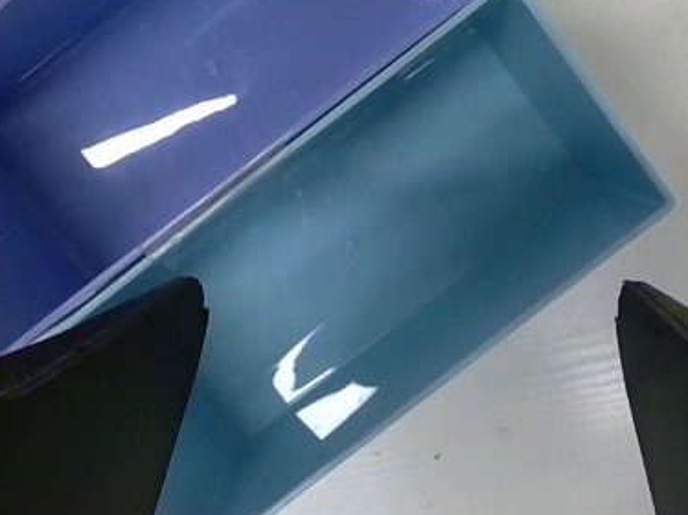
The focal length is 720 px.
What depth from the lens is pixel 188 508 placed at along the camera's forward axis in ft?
0.717

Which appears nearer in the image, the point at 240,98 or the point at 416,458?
the point at 240,98

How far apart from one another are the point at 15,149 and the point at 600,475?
0.783 ft

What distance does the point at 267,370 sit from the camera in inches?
10.41

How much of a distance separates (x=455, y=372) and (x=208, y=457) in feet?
0.321

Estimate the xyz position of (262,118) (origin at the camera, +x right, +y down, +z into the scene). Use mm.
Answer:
(-27, -47, 247)

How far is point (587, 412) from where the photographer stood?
0.869 ft

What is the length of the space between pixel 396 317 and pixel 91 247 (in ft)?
0.352

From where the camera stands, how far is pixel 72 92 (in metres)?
0.249

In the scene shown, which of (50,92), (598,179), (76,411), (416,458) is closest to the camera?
(76,411)

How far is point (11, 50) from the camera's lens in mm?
215

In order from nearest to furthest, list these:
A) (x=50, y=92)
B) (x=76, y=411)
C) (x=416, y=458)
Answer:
1. (x=76, y=411)
2. (x=50, y=92)
3. (x=416, y=458)

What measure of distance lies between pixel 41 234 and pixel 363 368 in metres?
0.115

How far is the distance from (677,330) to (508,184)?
5.70 inches

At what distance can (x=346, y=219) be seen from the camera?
0.831ft

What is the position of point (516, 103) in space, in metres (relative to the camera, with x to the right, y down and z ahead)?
(0.059, -0.053, 0.243)

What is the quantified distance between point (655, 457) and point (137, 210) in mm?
190

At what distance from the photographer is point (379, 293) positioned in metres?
0.257

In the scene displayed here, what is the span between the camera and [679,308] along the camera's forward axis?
0.387ft

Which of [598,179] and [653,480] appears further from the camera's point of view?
[598,179]

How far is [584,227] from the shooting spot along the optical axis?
0.206 metres

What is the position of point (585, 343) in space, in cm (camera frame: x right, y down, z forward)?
(8.9, 3.2, 26.0)
